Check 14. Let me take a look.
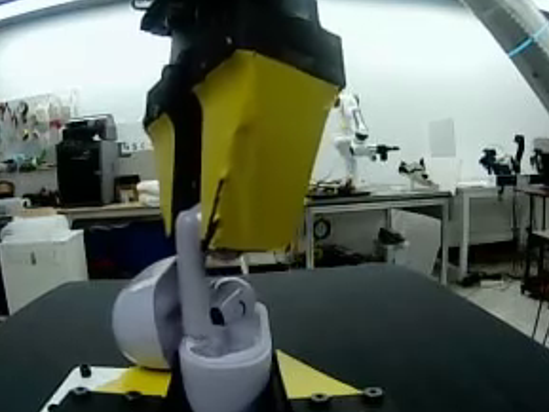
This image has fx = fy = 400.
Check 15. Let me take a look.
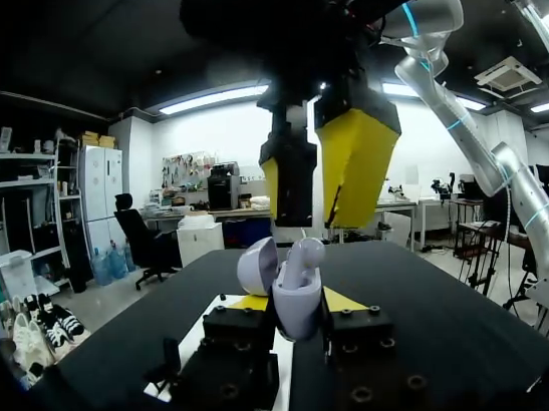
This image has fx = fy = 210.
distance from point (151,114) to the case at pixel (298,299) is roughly 4.5 m
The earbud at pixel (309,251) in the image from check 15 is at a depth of 0.1 m.
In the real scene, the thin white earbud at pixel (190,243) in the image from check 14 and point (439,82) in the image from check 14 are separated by 3.6 m, point to point.
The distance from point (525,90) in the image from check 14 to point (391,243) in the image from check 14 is 2.1 m.
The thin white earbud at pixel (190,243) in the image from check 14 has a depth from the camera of 0.1 m.
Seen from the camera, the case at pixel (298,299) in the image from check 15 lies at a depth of 0.1 m.
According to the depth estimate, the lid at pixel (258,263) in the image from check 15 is 0.1 m from the camera.
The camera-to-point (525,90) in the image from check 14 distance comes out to 3.3 m.
